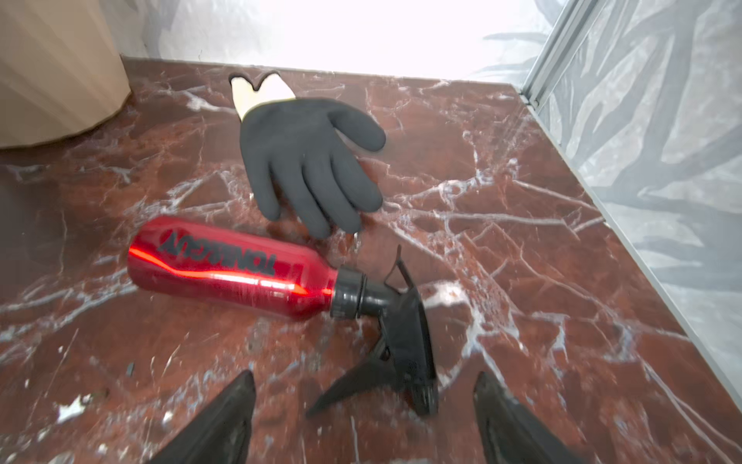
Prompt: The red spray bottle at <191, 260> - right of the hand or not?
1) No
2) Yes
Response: 1

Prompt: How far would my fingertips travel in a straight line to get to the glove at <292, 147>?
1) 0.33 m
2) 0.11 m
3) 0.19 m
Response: 3

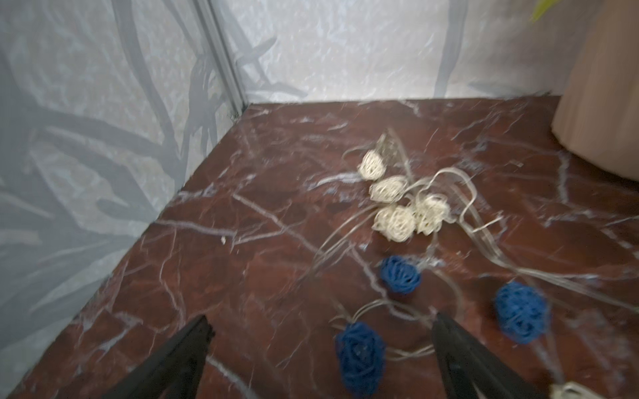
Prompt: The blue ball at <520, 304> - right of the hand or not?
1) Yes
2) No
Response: 1

